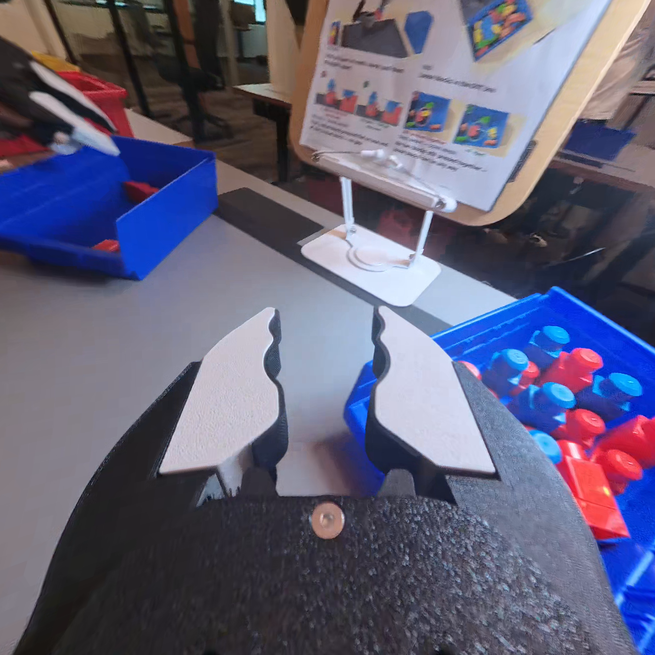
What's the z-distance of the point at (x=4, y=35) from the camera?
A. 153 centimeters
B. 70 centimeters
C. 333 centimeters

C.

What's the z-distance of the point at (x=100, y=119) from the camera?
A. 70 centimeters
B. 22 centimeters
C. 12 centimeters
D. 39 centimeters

D.

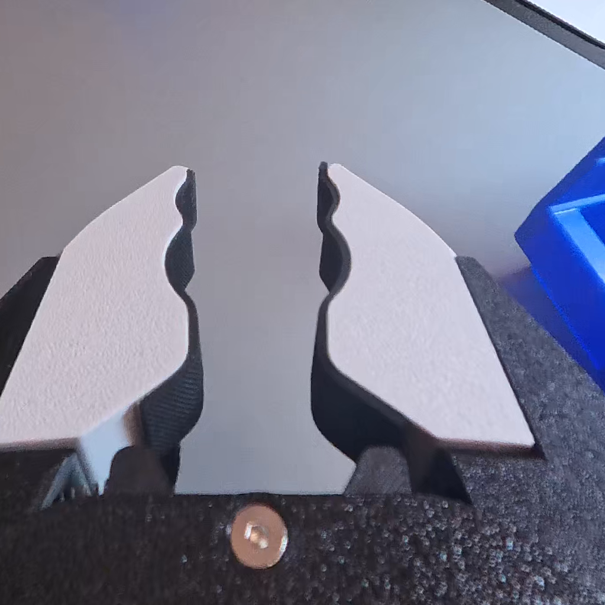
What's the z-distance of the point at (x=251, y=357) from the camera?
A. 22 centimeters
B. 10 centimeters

A.

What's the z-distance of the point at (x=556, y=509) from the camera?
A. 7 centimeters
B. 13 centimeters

A.

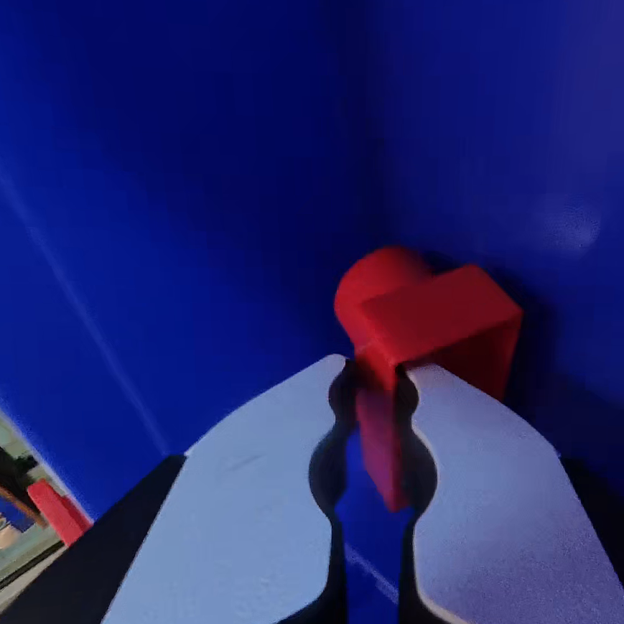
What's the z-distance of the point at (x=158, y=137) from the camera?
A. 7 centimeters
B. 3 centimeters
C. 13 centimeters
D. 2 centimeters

C.

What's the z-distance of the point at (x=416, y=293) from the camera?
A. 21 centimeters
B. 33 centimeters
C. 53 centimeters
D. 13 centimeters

D.

